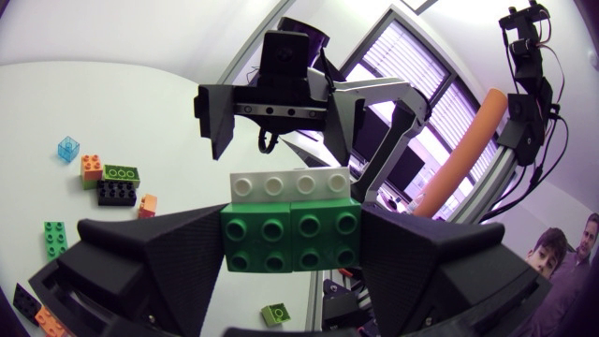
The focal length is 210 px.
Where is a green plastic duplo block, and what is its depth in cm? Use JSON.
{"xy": [262, 242], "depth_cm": 9.6}
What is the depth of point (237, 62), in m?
0.985
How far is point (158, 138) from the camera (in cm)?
42.3
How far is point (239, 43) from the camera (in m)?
1.246
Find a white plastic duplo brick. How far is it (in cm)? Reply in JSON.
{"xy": [293, 186], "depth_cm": 11.3}
